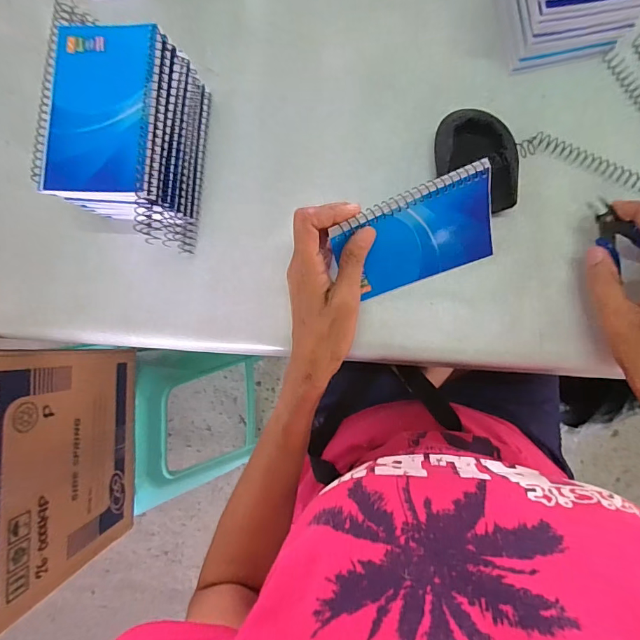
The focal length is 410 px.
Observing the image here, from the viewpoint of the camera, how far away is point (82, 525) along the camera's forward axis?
51.2 cm

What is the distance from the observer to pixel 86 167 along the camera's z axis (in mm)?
307

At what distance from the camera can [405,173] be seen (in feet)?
1.23

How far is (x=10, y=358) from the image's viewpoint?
1.358 ft

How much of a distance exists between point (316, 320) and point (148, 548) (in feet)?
3.70

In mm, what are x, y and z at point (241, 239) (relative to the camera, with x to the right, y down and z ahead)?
(-72, -74, 381)

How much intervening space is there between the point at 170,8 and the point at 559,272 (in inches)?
17.39

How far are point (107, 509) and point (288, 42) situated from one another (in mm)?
609

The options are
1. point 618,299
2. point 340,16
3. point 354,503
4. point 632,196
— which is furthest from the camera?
point 340,16

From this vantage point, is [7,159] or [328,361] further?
[7,159]

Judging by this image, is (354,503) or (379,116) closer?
(354,503)

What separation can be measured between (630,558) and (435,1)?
447 mm

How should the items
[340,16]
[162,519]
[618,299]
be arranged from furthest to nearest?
1. [162,519]
2. [340,16]
3. [618,299]

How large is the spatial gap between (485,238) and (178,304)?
0.28m

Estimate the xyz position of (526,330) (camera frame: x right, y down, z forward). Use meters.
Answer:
(0.176, 0.009, 0.352)

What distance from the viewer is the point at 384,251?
0.33 m

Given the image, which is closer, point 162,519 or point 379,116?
point 379,116

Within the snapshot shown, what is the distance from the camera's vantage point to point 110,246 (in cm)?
38.8

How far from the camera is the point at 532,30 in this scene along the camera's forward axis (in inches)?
12.86

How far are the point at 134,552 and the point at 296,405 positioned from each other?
3.548 ft

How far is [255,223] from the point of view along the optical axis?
1.245 feet

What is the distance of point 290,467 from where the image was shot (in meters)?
0.34

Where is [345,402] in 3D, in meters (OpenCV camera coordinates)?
(0.032, 0.104, 0.516)
